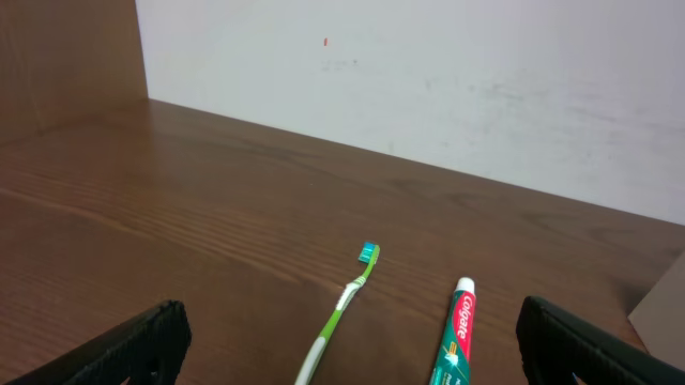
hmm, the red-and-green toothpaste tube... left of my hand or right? right
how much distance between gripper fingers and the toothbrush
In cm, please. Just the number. 28.7
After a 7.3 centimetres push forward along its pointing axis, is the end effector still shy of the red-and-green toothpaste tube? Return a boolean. true
